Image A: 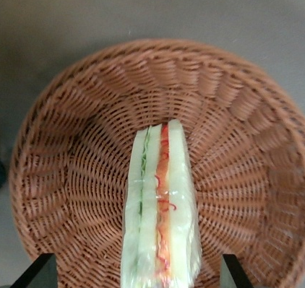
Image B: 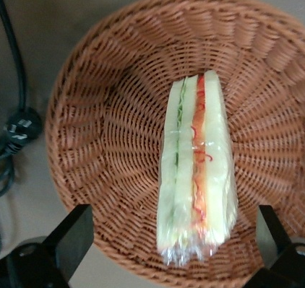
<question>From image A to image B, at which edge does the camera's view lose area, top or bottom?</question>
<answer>top</answer>
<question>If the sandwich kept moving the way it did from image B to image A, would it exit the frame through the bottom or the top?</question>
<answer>the bottom</answer>
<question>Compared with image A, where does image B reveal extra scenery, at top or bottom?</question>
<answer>bottom</answer>
